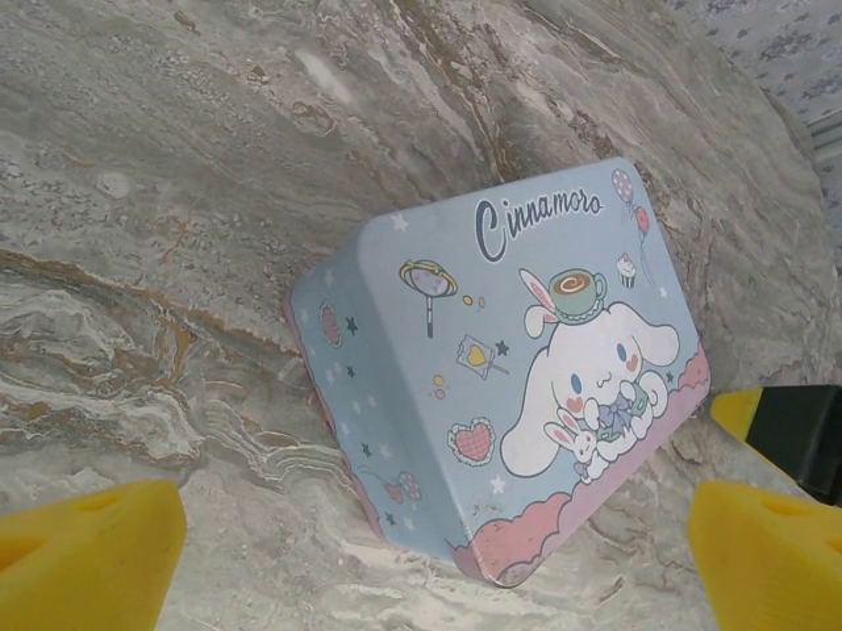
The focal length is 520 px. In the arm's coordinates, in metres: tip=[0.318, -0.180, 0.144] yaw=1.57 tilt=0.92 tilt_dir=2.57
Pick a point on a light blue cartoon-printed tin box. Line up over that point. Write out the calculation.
Light blue cartoon-printed tin box: pixel (501, 349)
Spot straight below the gripper: (235, 487)
Gap right in the picture ≈ 0.066 m
Gap up in the picture ≈ 0.048 m
Picture right, in the arm's axes = (cos(yaw), sin(yaw)) = (cos(1.57), sin(1.57)) = (0.001, 1.000)
Picture up, in the arm's axes = (-sin(yaw), cos(yaw)) = (-1.000, 0.001)
Move = gap right × picture right + gap up × picture up = 0.066 × (0.001, 1.000) + 0.048 × (-1.000, 0.001) = (-0.048, 0.066) m
New position = tip + move = (0.318, -0.180) + (-0.048, 0.066) = (0.270, -0.114) m
Length of the move = √((-0.048)² + 0.066²) = 0.082 m
Lined up to begin with (within 0.02 m)? 0.082 ≥ 0.02, so no
